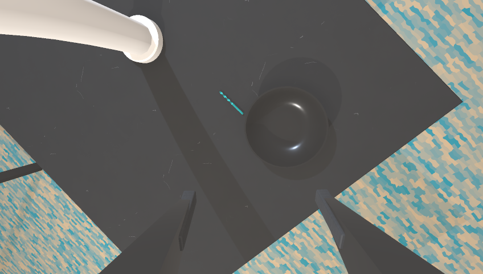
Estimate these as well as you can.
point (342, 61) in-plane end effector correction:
Right: 179 mm, up: 60 mm.
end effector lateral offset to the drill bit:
Left: 23 mm.
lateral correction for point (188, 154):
Left.
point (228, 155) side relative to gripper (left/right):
Left.
